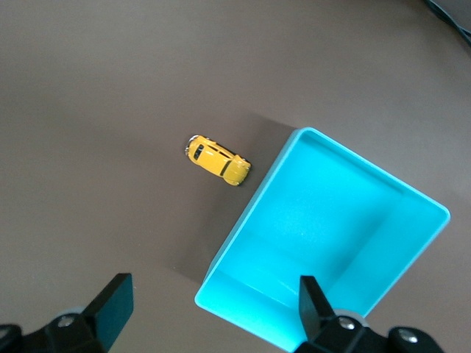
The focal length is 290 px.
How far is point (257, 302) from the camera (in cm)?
51.4
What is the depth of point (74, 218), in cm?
52.7
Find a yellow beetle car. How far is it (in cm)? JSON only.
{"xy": [203, 151], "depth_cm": 45.2}
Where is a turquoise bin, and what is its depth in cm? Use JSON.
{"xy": [329, 217], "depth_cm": 49.6}
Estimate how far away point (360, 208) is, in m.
0.49
